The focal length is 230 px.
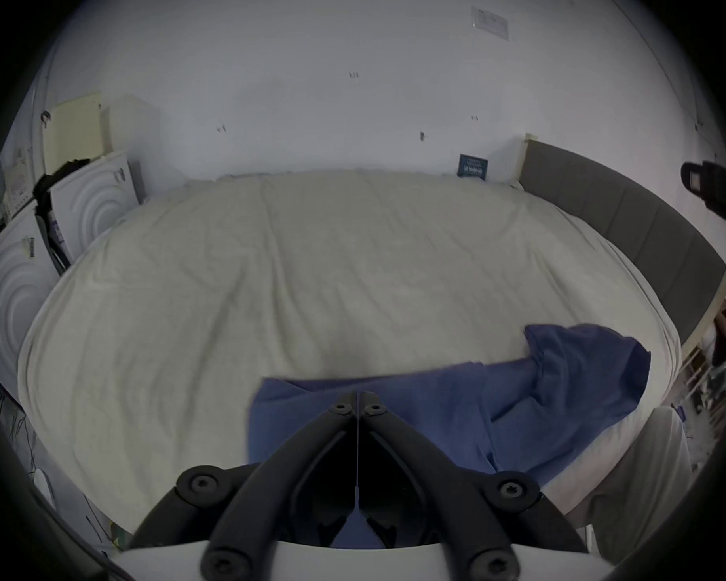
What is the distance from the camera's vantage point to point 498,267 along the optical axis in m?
0.349

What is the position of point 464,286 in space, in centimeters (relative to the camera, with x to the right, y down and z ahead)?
(14.6, -0.7, 30.6)

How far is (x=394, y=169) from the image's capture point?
102.0 centimetres

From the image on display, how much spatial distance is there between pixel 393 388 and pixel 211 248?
384 millimetres

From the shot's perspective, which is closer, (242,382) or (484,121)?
(242,382)

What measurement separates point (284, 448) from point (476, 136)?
1.350 m

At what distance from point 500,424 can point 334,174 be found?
2.868 ft

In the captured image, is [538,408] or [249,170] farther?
[249,170]

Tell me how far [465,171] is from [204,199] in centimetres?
121.1

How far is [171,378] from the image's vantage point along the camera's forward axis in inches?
6.65

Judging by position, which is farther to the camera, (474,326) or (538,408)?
(474,326)

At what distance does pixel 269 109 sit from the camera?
766 millimetres

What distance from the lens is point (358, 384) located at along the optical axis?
189 mm

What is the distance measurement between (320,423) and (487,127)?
137.5cm

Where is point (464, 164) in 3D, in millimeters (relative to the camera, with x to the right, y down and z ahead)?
(538, -669, 1006)

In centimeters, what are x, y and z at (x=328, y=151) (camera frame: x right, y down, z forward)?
(-16.2, -66.1, 93.9)

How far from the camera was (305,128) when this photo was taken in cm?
85.4

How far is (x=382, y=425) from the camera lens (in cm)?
7.5

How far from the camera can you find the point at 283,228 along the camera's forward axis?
0.403m

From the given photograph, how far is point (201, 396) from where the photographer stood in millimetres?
164

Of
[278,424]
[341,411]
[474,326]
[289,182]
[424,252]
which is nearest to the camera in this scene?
[341,411]

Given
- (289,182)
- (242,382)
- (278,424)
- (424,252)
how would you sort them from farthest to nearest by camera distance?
(289,182) > (424,252) > (242,382) > (278,424)

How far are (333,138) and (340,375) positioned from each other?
3.488 ft
